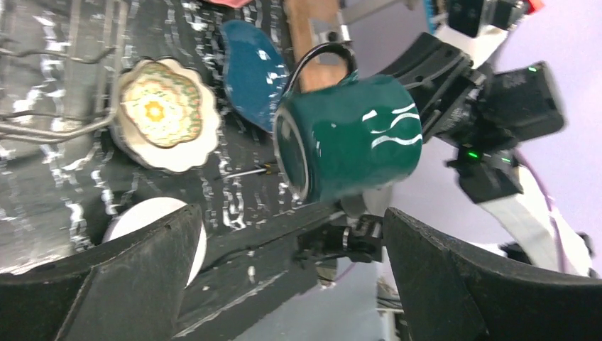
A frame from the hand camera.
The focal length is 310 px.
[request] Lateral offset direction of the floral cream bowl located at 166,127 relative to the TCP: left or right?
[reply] Left.
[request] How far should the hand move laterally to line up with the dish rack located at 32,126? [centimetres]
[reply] Left: 25.1 cm.
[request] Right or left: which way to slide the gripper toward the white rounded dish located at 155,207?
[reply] Left.
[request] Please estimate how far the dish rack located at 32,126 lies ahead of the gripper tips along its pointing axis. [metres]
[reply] 0.139 m.
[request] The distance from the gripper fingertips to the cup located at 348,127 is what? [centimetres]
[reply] 7.9 cm.
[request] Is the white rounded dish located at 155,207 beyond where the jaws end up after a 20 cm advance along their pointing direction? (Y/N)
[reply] N.
